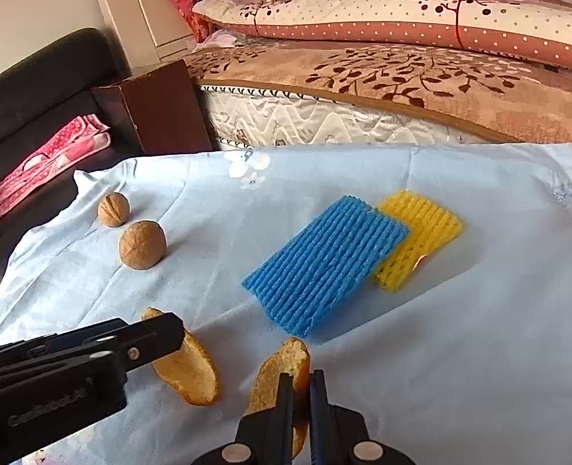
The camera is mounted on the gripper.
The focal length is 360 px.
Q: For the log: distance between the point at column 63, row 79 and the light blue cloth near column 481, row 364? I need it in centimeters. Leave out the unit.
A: 140.2
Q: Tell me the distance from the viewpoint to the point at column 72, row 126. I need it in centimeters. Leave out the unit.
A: 101.4
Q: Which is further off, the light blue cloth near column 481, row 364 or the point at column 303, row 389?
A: light blue cloth near column 481, row 364
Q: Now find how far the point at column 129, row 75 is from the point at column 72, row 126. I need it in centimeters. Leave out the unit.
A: 34.3
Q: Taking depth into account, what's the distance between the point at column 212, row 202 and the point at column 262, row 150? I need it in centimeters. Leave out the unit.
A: 7.2
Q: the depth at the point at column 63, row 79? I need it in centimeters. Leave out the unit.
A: 102.8
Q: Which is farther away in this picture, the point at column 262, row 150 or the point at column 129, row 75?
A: point at column 129, row 75
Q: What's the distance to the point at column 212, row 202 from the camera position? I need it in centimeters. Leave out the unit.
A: 31.5
